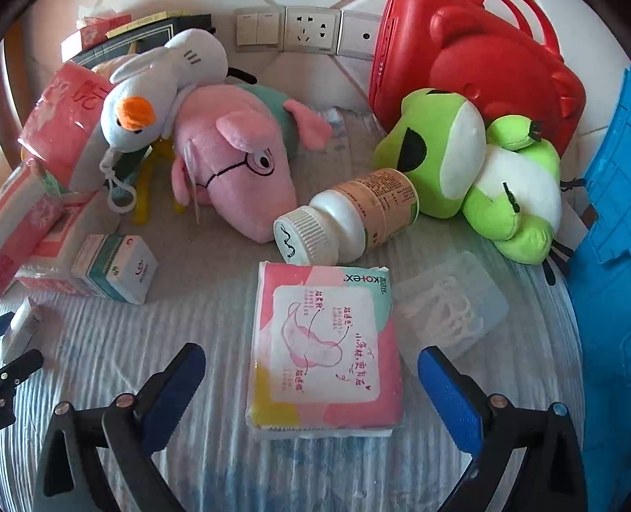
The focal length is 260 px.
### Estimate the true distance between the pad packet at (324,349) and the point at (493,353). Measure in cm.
14.7 centimeters.

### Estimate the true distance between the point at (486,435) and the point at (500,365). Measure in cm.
13.7 centimeters.

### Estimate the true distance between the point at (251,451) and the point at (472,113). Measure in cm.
30.0 centimeters.

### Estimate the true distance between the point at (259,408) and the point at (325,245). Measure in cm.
9.5 centimeters.

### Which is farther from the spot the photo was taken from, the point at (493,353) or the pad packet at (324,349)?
The point at (493,353).

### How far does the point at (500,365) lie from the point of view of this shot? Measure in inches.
5.8 inches.

